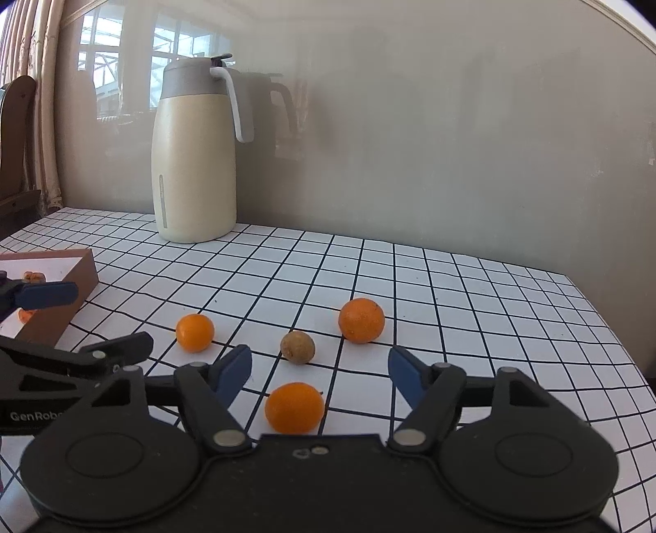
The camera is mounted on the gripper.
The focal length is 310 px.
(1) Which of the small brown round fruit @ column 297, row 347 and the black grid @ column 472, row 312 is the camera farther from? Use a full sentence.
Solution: When the small brown round fruit @ column 297, row 347 and the black grid @ column 472, row 312 are compared by camera distance, the farther is the black grid.
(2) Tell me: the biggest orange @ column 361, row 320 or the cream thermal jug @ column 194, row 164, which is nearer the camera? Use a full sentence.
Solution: Checking the biggest orange @ column 361, row 320 against the cream thermal jug @ column 194, row 164, the one with less depth is the biggest orange.
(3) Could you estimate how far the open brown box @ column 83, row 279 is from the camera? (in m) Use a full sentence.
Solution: The camera is separated from the open brown box @ column 83, row 279 by 0.275 m.
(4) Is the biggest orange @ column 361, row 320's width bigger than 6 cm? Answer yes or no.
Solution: no
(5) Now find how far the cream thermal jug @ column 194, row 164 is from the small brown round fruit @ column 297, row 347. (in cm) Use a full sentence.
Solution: The small brown round fruit @ column 297, row 347 and the cream thermal jug @ column 194, row 164 are 29.4 cm apart.
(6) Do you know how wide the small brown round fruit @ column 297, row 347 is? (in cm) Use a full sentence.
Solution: From the image, the width of the small brown round fruit @ column 297, row 347 is estimated at 2.7 cm.
